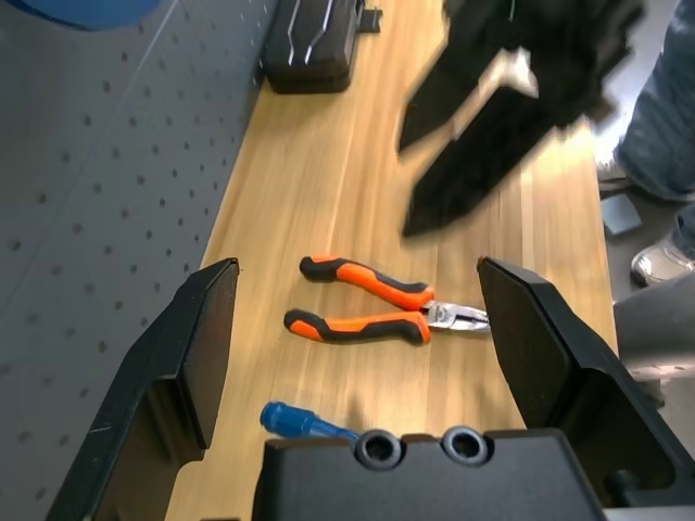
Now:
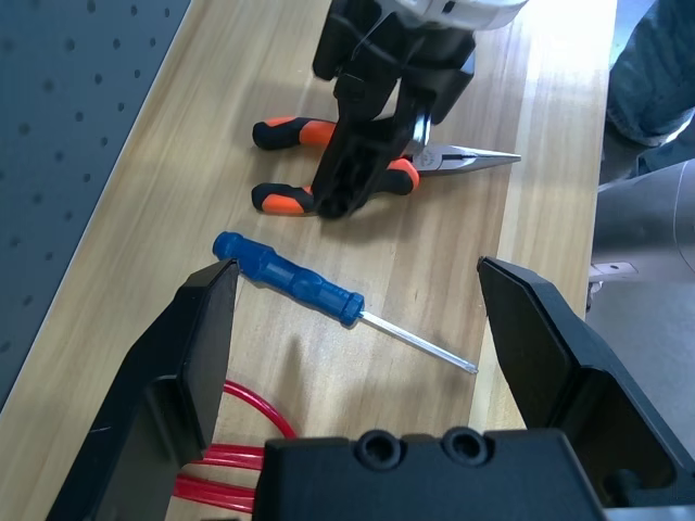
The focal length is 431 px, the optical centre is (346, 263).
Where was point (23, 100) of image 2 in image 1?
[100, 326]
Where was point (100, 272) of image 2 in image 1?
hidden
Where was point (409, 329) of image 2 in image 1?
hidden
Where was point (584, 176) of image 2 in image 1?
[597, 298]
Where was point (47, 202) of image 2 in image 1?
hidden
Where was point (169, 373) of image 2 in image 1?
on the gripper
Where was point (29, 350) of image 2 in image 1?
out of view
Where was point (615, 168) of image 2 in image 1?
[655, 229]
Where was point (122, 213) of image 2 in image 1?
hidden
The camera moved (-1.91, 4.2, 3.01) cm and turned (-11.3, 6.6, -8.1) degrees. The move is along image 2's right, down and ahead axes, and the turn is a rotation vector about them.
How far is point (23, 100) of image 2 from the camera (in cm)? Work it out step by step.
In image 1: (100, 326)
Lens distortion: small
Corrected for the turn = (100, 326) rotated by (11.3, -6.6, 8.1) degrees = (29, 201)
Disparity in y = 201 - 100 = 101 px
Pixels from centre = 201 - 263 = -62 px
Depth = (focal length · move down - pixels from centre · move ahead) / disparity = (431 · 4.2 - (-62) · 3.01) / 101 = (1810.2 - (-186.62)) / 101 = 1996.82 / 101 = 19.8 cm
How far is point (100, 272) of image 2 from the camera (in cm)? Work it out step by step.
In image 1: hidden, so can't triangulate
Estimated depth ≈ 25.0 cm
